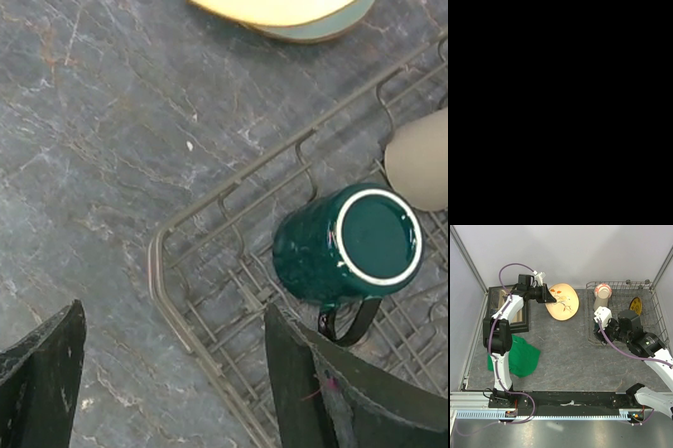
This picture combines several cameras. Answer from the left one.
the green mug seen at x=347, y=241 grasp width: 109 mm
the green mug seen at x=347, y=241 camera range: 340 mm
